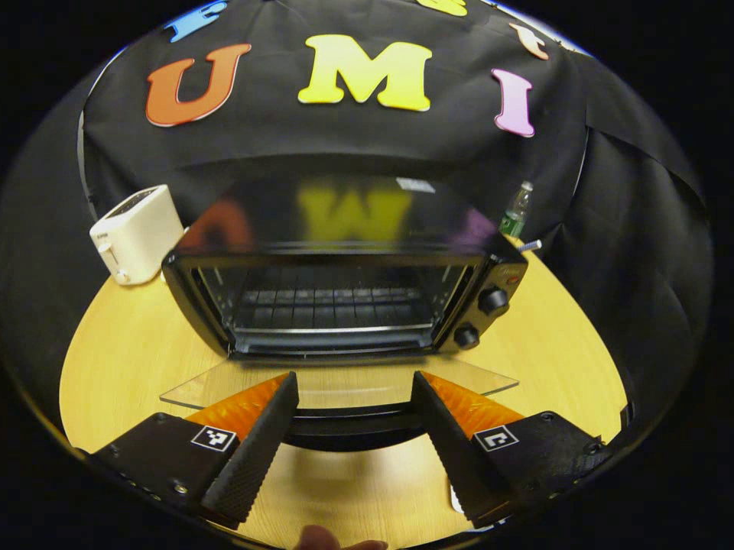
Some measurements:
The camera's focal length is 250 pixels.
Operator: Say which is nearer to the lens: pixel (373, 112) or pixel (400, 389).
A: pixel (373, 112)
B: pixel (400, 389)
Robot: B
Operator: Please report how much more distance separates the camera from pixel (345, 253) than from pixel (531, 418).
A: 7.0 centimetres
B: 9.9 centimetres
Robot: B
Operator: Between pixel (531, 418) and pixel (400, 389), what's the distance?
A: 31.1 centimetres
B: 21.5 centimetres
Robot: B
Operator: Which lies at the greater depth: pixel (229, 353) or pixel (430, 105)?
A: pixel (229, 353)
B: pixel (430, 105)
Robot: B
